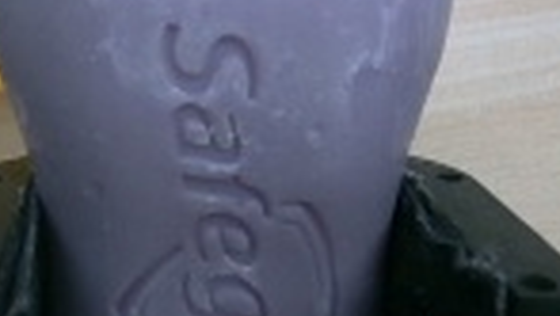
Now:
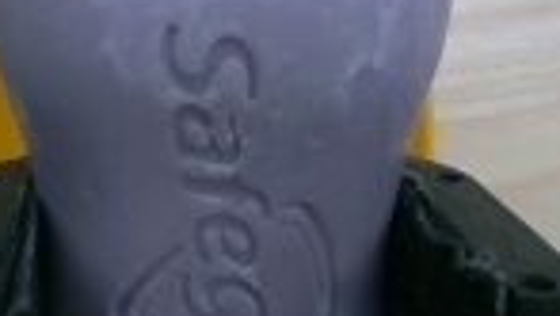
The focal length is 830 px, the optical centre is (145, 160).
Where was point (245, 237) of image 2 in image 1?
moved
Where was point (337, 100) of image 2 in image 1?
moved
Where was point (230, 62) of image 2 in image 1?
moved
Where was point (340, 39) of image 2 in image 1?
moved
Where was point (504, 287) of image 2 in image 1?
on the gripper
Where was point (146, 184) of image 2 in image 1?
moved
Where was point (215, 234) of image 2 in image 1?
moved
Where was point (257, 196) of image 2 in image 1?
moved
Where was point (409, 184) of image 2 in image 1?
on the gripper
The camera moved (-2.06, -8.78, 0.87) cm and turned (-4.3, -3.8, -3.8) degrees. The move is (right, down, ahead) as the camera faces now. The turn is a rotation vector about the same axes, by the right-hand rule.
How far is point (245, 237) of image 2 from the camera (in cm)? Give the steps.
Match in image 1: it moved, so can't triangulate
Depth ≈ 7.9 cm
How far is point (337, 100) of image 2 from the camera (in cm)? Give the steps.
Match in image 1: it moved, so can't triangulate
Depth ≈ 7.5 cm
